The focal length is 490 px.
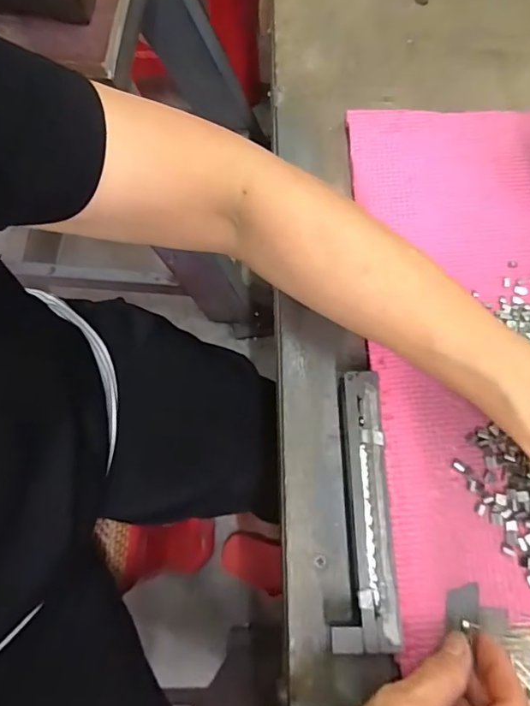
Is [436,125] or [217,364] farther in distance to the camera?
[217,364]

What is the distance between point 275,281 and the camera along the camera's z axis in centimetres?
29.9

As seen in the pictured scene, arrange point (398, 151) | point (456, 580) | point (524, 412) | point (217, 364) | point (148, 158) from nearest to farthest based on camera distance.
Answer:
point (148, 158) → point (524, 412) → point (456, 580) → point (398, 151) → point (217, 364)

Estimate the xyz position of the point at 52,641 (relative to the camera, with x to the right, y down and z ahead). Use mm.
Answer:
(-199, 260, 513)

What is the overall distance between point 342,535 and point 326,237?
0.624ft

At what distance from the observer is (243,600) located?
1003 millimetres

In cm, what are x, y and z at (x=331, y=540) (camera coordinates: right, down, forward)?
(4.2, 11.2, 33.3)

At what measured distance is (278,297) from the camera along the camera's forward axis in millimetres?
354

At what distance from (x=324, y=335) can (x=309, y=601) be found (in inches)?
6.53

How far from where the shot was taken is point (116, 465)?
575mm

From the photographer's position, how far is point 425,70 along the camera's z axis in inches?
15.24

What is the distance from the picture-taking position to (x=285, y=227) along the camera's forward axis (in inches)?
10.40

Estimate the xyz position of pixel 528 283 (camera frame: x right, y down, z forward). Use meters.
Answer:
(0.190, -0.054, 0.349)

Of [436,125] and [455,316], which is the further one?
[436,125]

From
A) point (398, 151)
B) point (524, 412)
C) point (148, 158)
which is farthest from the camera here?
point (398, 151)

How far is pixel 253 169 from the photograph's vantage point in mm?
262

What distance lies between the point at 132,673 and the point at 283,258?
44.5 centimetres

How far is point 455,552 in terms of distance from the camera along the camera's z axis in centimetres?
32.0

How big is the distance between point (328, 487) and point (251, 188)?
0.199 m

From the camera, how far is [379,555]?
30.1cm

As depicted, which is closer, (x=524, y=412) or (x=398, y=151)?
(x=524, y=412)

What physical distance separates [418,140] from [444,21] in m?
0.139

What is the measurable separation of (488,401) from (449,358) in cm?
3.1
